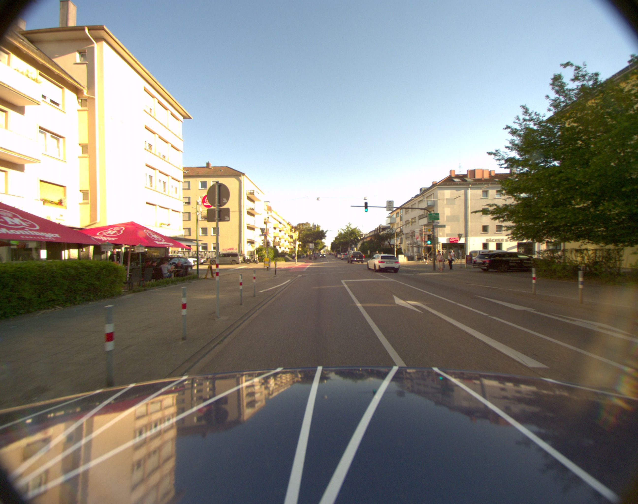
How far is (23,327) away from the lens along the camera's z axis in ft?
16.5

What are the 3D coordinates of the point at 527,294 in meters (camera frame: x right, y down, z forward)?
(7.70, 1.48, 8.32)

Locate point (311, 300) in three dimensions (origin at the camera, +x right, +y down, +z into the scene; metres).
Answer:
(-0.31, 1.63, 7.88)

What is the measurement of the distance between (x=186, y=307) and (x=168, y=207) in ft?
50.9

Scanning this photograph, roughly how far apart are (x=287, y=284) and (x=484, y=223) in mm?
37230

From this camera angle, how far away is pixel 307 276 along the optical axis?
17083mm

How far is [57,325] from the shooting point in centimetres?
520

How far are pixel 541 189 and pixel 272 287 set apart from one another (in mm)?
13427

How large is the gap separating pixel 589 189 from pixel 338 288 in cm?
976

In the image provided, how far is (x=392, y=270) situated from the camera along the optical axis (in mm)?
16142

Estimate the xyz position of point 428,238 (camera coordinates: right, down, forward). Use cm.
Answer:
(1791, -265, 3715)

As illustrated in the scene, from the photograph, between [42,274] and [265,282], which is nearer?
[42,274]

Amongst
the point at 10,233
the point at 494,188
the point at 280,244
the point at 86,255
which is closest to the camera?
the point at 10,233

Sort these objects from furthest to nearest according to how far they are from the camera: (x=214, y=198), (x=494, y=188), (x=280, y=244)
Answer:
1. (x=280, y=244)
2. (x=494, y=188)
3. (x=214, y=198)

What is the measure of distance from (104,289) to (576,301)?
1477 cm

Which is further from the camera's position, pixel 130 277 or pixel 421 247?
pixel 421 247

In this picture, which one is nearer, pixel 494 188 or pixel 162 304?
pixel 162 304

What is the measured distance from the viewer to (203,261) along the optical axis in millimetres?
36003

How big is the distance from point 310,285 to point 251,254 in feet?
103

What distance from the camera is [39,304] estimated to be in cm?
560

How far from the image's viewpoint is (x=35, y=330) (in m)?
4.90

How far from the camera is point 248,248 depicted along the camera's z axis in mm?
41063

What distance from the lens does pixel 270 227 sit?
55874 millimetres
